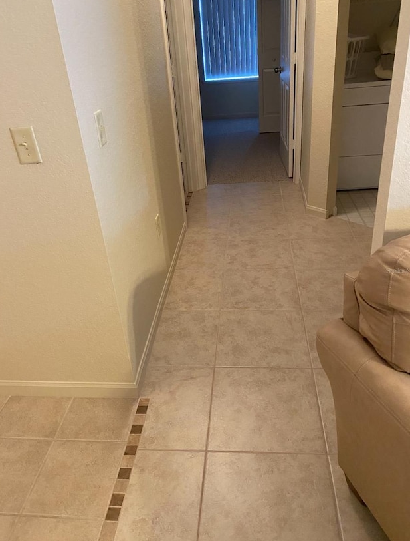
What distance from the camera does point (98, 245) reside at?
60.1 inches

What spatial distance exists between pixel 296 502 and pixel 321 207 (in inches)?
91.9

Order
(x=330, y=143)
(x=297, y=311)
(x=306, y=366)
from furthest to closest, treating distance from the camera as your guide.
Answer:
1. (x=330, y=143)
2. (x=297, y=311)
3. (x=306, y=366)

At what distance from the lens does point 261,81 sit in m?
5.46

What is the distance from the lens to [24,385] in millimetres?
1879

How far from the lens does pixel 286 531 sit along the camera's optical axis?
1314 millimetres

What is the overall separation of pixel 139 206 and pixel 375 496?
1488 mm

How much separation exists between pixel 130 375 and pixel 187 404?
0.90ft

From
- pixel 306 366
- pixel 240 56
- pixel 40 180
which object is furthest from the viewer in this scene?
pixel 240 56

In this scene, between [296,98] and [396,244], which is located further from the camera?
[296,98]

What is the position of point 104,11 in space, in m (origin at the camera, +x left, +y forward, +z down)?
(0.38, 1.59, -0.98)

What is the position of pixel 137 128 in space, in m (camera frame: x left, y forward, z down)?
(0.32, 2.02, -0.69)

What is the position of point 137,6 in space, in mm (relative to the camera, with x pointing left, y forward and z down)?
(330, 2049, -1292)

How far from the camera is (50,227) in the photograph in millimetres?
1496

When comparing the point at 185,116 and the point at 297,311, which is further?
the point at 185,116

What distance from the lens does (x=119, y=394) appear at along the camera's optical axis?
185 centimetres

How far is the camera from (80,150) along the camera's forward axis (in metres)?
1.36

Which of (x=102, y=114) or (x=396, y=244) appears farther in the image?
(x=102, y=114)

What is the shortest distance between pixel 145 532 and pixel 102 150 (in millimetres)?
1311

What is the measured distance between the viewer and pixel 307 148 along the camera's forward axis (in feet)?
11.1

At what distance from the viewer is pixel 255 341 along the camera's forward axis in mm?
2094

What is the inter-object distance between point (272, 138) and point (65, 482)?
4.84m

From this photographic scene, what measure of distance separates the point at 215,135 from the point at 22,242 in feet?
15.6
